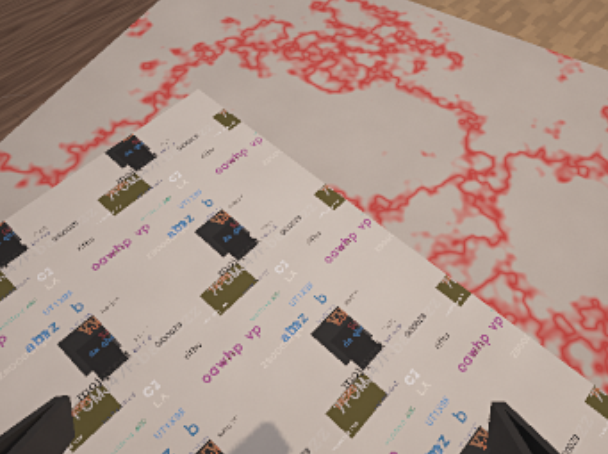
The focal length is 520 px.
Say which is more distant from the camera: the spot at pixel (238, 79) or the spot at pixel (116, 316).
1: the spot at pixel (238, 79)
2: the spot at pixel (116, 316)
1: the spot at pixel (238, 79)
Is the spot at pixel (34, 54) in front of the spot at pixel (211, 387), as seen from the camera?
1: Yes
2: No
2: No
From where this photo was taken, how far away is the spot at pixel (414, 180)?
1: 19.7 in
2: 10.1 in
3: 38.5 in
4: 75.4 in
2: 10.1 in
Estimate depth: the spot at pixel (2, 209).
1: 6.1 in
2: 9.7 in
2: 9.7 in
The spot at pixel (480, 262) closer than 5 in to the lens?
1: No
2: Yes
1: No
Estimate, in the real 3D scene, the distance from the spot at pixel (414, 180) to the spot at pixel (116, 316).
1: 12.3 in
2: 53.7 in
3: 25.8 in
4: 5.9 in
4: 5.9 in
